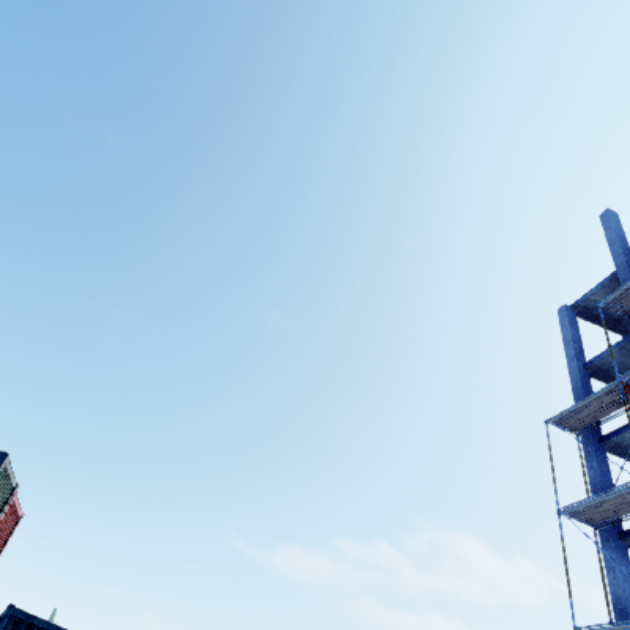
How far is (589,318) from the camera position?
98.2 ft

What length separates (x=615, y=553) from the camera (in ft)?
70.8

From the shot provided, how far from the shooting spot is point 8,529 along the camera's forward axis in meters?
15.1

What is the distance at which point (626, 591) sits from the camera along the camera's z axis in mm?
20791

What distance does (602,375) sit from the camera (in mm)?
27170

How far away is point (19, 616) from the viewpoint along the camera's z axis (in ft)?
35.8

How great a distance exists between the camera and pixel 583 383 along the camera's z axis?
26.5 metres

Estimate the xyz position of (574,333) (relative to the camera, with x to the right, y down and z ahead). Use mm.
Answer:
(13133, 653, 28556)

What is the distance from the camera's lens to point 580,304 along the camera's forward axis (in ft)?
96.1

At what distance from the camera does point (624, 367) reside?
26.5m

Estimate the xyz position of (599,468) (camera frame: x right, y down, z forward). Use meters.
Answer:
(11.59, 6.18, 23.72)

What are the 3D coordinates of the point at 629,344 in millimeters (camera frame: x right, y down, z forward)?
(13900, 1049, 25230)
